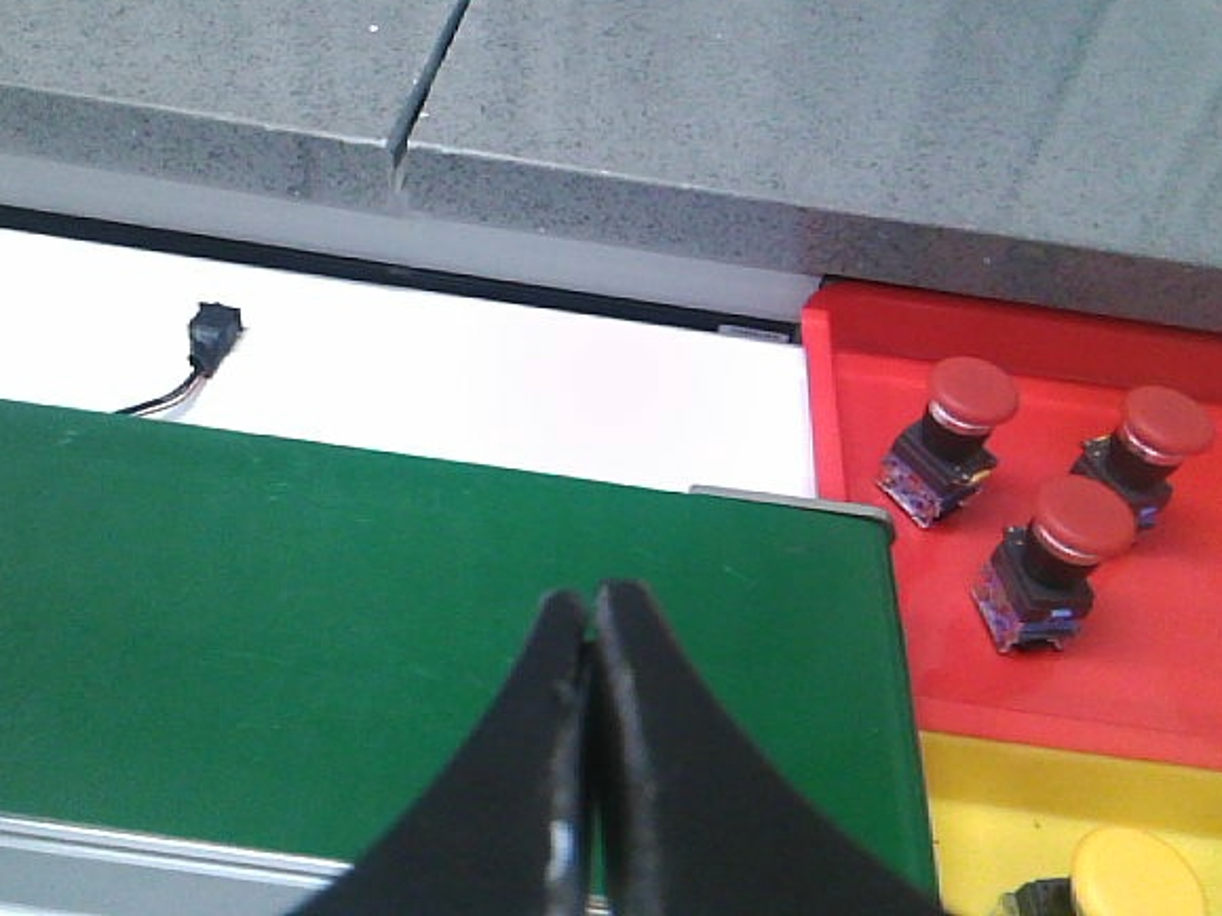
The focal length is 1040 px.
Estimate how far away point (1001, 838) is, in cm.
37.9
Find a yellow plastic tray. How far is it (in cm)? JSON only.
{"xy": [1009, 805], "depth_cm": 38.6}
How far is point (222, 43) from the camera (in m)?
0.546
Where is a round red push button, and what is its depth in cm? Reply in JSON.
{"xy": [1170, 429], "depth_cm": 43.2}
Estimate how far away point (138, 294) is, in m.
0.545
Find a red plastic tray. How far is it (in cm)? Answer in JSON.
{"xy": [1161, 682], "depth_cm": 43.1}
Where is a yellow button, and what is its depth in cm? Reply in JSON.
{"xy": [1128, 872], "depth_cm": 29.8}
